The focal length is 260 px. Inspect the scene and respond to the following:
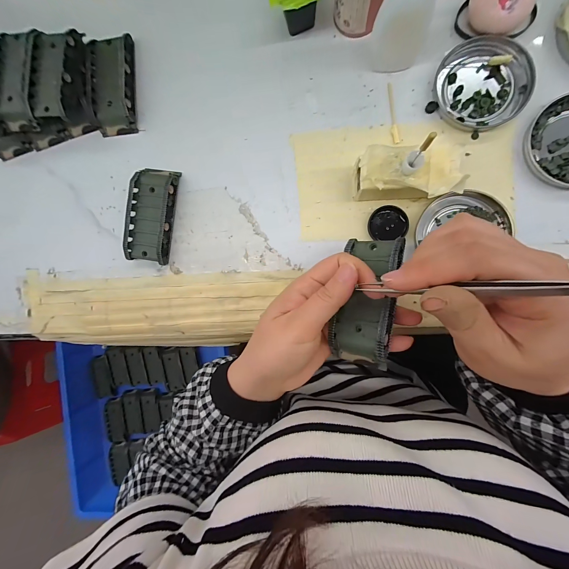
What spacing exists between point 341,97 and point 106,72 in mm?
247

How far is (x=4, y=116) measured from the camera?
27.0 centimetres

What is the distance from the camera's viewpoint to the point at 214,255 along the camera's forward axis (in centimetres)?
27.0

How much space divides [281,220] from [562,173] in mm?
247

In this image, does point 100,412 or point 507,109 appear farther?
point 100,412

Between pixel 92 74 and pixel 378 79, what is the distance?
29.4 centimetres

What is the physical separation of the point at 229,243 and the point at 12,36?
12.31 inches

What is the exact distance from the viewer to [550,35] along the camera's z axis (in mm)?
229

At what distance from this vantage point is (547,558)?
0.427ft

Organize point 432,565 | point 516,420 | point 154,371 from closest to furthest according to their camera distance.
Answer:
1. point 432,565
2. point 516,420
3. point 154,371

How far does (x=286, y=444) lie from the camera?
179 mm

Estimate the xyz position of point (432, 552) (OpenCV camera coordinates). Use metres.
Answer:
(0.078, 0.141, 0.135)

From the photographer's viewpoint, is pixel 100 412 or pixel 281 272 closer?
pixel 281 272

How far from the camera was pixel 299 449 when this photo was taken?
0.18m

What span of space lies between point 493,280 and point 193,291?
24.2 centimetres

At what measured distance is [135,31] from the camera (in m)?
0.28

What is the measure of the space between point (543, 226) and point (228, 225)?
0.963 feet

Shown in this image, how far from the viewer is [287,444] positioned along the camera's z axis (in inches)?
7.03

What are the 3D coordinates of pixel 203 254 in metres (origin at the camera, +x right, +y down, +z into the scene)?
(-0.085, -0.032, 0.272)

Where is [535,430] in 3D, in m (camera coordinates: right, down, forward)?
(0.160, 0.093, 0.164)

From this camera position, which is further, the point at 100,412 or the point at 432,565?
the point at 100,412

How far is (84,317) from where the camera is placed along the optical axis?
0.29 meters

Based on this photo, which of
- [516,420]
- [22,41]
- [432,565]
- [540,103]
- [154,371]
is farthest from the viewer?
[154,371]
